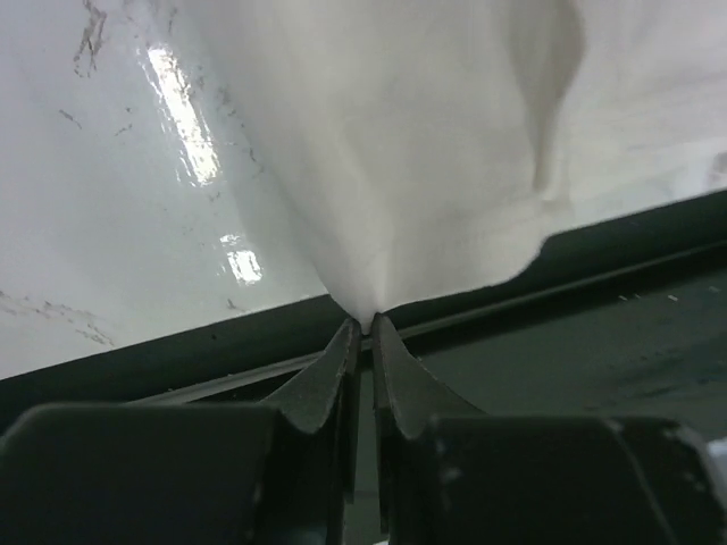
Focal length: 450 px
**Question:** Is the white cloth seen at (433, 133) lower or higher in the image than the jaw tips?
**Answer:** Higher.

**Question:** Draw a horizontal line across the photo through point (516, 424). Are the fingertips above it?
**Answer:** Yes.

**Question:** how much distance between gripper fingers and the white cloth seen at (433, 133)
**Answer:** Roughly 0.070 m.

